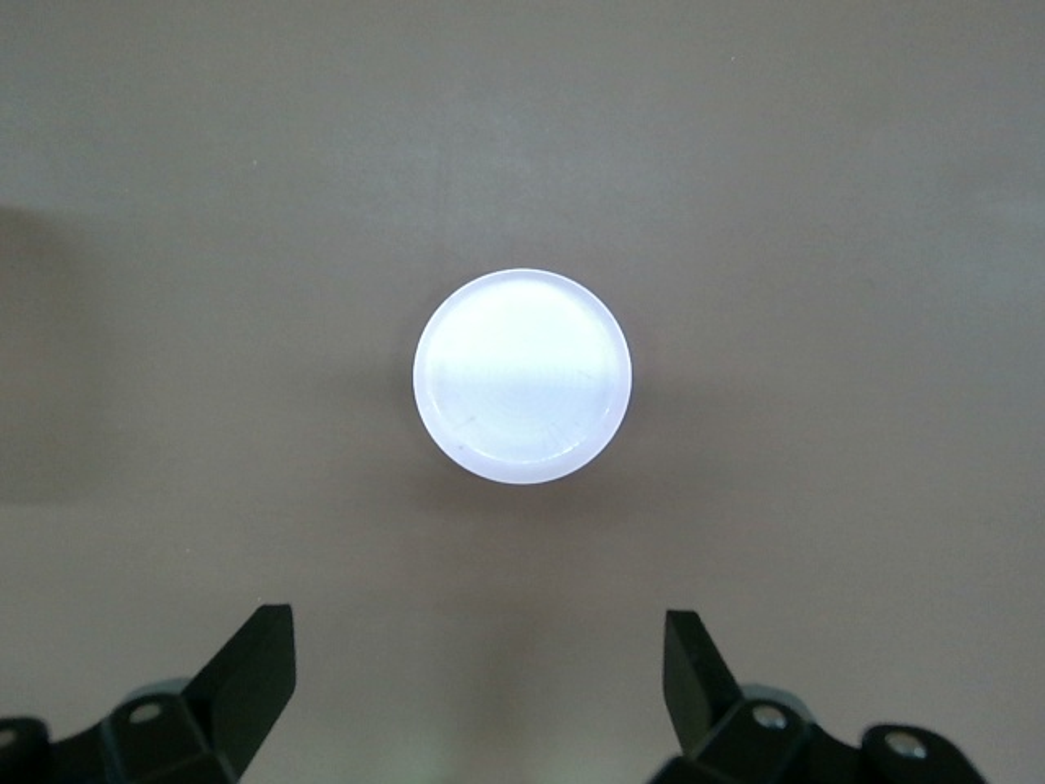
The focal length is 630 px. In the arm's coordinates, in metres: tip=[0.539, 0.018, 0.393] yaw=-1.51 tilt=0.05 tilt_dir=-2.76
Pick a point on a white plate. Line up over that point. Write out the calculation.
White plate: at (520, 363)
Going straight down, the gripper lands at: (502, 389)
Offset right in the image ~ 0.015 m
Offset up in the image ~ 0.022 m
Image right, in the arm's axes = (cos(yaw), sin(yaw)) = (cos(-1.51), sin(-1.51)) = (0.061, -0.998)
Image up, in the arm's axes = (-sin(yaw), cos(yaw)) = (0.998, 0.061)
Move = offset right * image right + offset up * image up = 0.015 * (0.061, -0.998) + 0.022 * (0.998, 0.061) = (0.023, -0.014) m
Target = tip + move = (0.539, 0.018) + (0.023, -0.014) = (0.562, 0.004) m
Length of the move = sqrt(0.023**2 + (-0.014)**2) = 0.027 m
Lined up before moving (within 0.02 m)? 0.027 >= 0.02, so no
